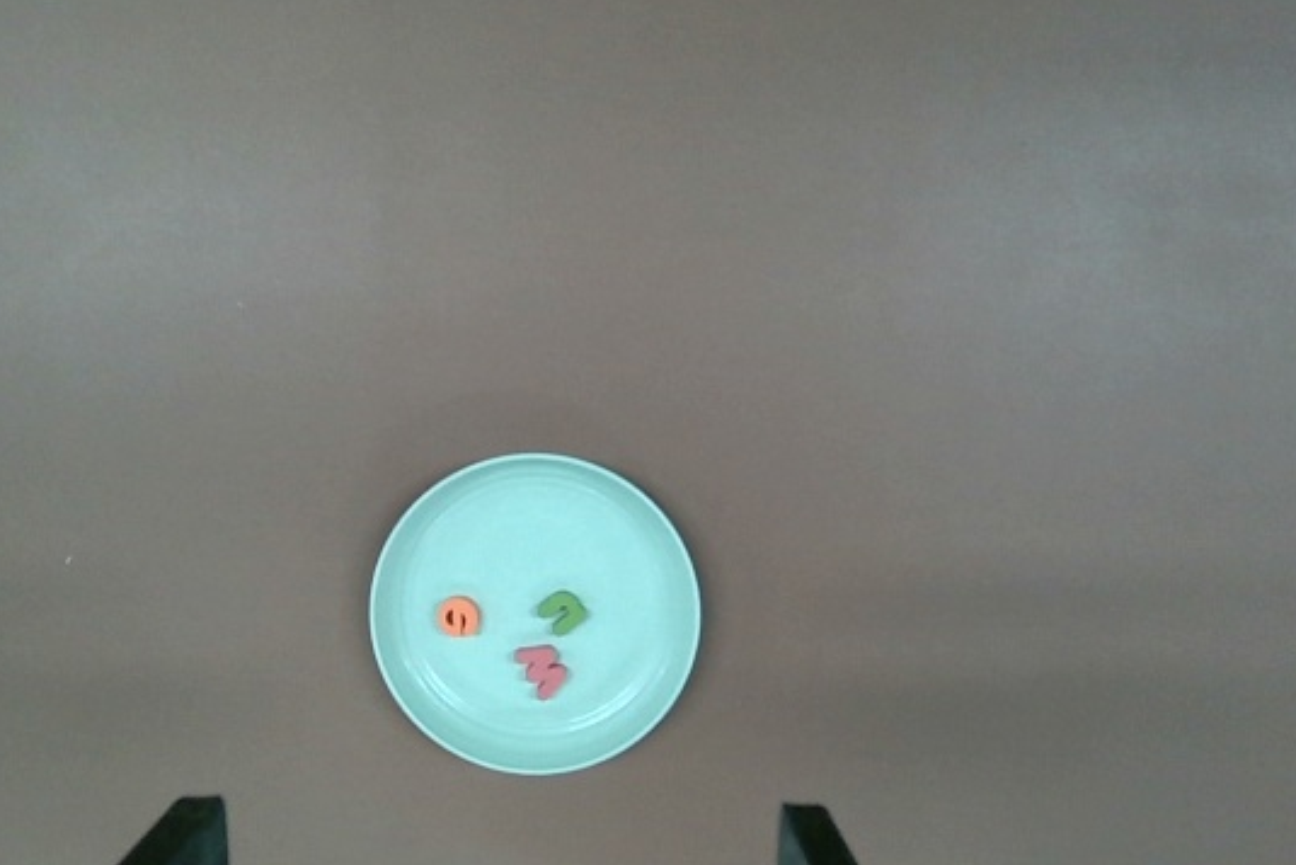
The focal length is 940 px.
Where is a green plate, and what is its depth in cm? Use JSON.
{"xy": [492, 534], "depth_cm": 57.5}
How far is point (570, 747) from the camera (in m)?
0.59
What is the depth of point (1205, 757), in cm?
59.1
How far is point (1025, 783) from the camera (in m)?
0.60
